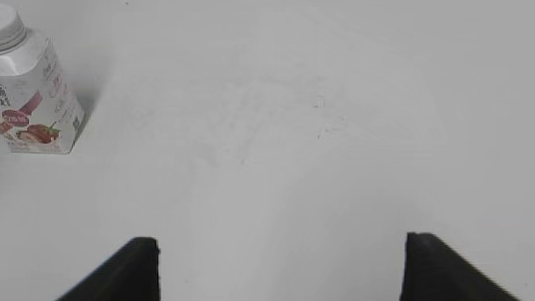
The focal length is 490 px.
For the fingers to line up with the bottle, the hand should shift 19.7 cm left.
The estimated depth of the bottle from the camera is 37.5 cm.
